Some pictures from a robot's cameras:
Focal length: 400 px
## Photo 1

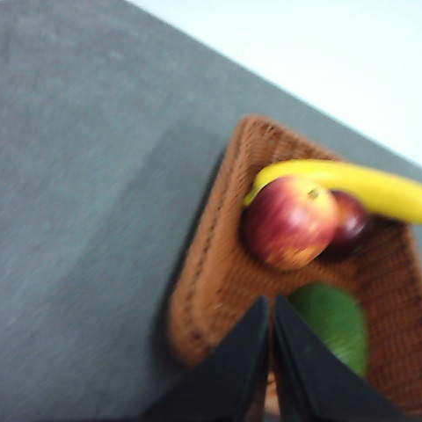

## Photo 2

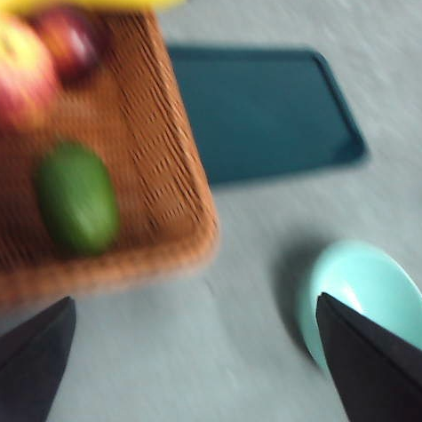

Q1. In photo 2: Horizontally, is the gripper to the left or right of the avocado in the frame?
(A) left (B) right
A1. (B) right

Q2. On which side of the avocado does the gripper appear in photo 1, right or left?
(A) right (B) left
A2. (B) left

